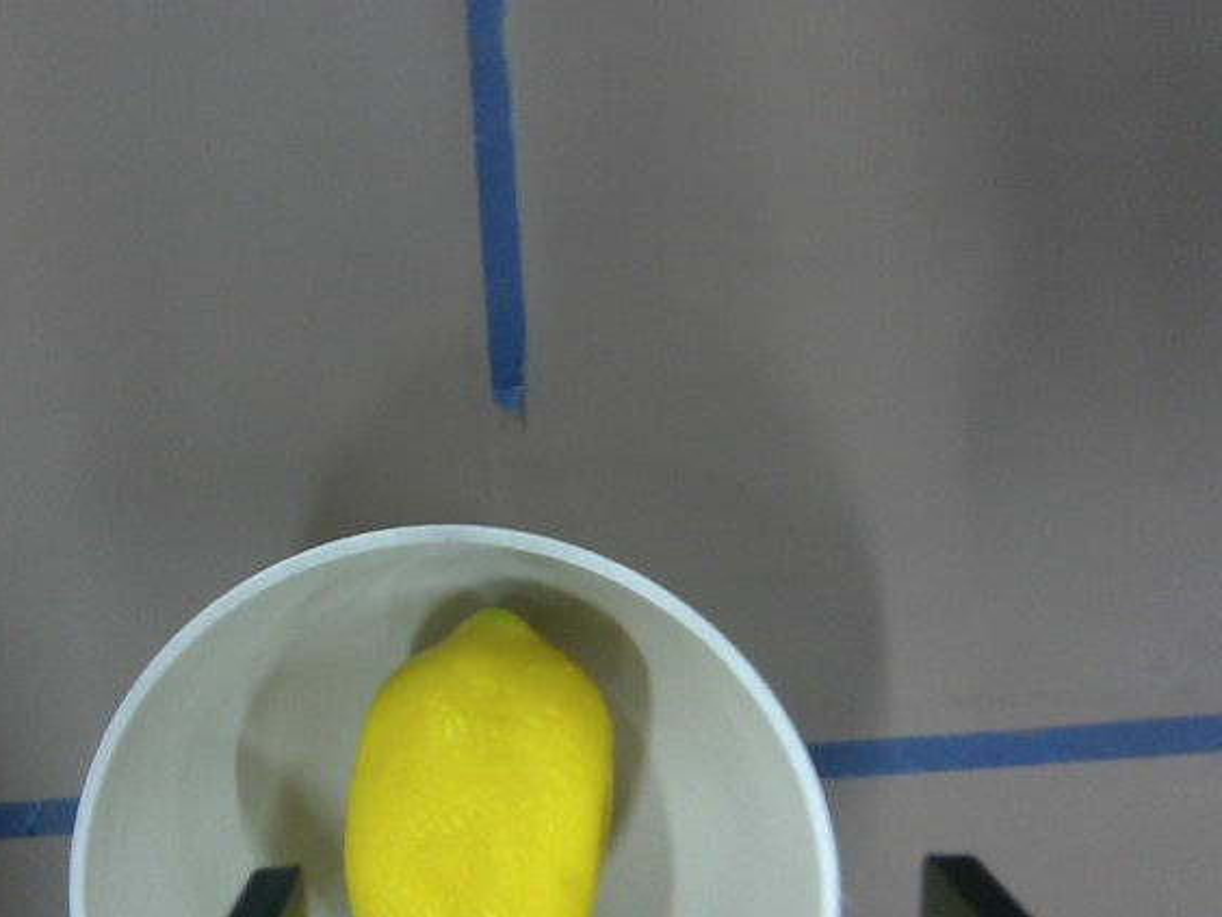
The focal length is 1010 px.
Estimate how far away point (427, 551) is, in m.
0.200
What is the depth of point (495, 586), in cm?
24.5
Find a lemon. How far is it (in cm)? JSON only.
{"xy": [477, 822], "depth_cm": 20.4}
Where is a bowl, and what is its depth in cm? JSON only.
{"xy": [222, 764], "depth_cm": 23.6}
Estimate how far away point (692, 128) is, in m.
0.248
